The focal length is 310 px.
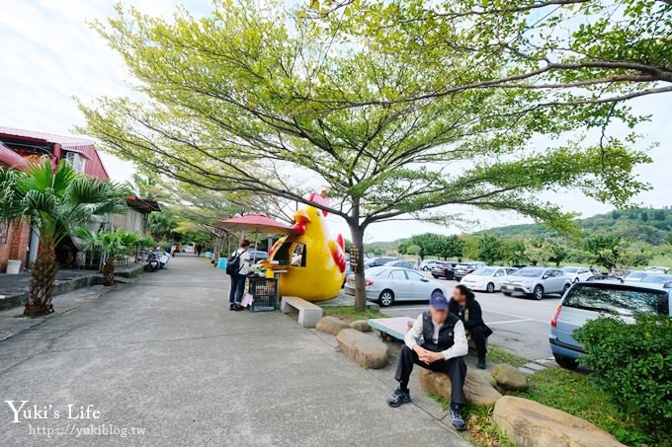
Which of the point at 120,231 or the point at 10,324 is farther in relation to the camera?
the point at 120,231

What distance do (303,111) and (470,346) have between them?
17.4ft

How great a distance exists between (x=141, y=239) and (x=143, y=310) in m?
5.99

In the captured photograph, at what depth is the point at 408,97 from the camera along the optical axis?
4.74 meters

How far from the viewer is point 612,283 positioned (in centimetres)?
512

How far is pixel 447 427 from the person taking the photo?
334 cm

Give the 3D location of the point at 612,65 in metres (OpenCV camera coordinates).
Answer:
(3.12, -1.79, 3.47)

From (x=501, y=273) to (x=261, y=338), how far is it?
1764 centimetres

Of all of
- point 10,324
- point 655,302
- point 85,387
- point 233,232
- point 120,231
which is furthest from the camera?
point 233,232

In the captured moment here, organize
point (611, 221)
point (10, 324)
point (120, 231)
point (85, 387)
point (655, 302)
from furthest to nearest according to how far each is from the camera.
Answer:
point (611, 221) → point (120, 231) → point (10, 324) → point (655, 302) → point (85, 387)

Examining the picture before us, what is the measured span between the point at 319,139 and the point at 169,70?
3514 millimetres

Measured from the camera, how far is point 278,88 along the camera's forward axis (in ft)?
17.1

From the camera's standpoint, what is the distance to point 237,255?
8.55 meters

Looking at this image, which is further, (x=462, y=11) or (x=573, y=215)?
(x=573, y=215)

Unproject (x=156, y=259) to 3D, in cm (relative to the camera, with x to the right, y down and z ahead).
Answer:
(-1131, 224, 1938)

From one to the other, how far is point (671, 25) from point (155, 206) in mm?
20068

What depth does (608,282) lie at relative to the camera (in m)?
5.18

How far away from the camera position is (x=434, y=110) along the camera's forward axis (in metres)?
7.50

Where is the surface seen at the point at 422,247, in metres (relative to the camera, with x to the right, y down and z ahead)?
(14.34, 3.93, 50.94)

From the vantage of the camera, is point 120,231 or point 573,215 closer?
point 573,215

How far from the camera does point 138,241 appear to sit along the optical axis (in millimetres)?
12359

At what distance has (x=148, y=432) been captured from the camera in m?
2.92

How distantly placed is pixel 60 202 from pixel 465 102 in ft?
29.2
